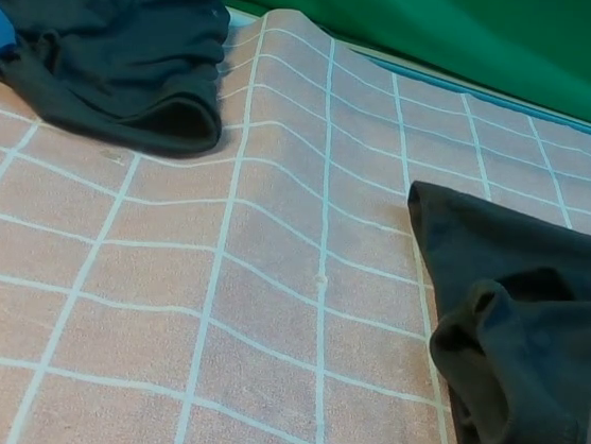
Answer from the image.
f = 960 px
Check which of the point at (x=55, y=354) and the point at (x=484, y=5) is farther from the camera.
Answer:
The point at (x=484, y=5), I'd say.
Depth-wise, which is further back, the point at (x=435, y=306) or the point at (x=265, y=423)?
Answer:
The point at (x=435, y=306) is deeper.
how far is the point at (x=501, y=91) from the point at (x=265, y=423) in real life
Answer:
405 millimeters
